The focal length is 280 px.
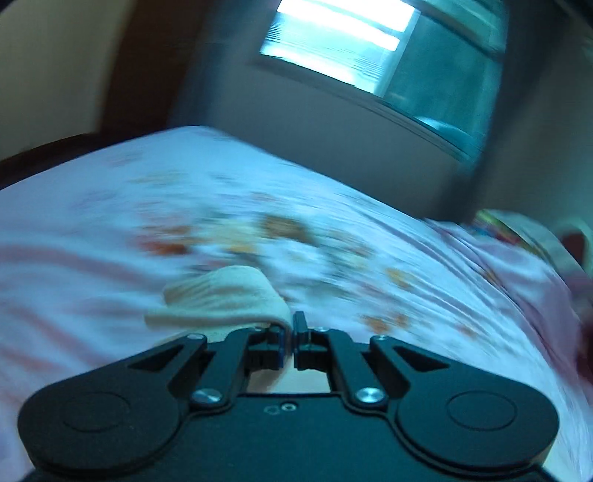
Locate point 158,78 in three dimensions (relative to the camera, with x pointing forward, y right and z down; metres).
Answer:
(1.546, -0.950, -1.255)

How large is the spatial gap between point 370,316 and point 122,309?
0.372 m

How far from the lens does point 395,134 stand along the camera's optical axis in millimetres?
1579

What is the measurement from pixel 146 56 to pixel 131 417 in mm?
2313

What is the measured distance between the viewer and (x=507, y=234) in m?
0.851

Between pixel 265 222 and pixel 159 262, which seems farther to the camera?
pixel 265 222

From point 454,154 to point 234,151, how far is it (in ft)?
4.960

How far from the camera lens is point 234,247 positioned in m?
0.462

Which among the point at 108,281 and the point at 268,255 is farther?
the point at 268,255

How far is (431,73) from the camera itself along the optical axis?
1.486 m

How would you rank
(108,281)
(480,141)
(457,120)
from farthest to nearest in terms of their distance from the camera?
(457,120), (480,141), (108,281)

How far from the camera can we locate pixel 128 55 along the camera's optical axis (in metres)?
1.466

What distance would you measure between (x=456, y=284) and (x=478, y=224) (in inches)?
19.15

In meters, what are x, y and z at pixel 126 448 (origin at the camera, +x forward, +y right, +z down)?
(0.037, -0.033, 0.040)

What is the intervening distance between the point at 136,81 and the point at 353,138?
1669 mm

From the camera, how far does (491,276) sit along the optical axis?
2.487 feet

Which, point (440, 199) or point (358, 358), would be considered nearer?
point (358, 358)

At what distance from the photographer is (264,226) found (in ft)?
1.854

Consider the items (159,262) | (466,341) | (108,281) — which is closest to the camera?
(108,281)

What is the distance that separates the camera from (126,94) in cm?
161.4

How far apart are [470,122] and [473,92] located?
24.8 centimetres

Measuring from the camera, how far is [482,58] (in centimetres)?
130.4

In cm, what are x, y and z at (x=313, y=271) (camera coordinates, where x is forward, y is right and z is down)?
(48.9, 4.3, 3.6)
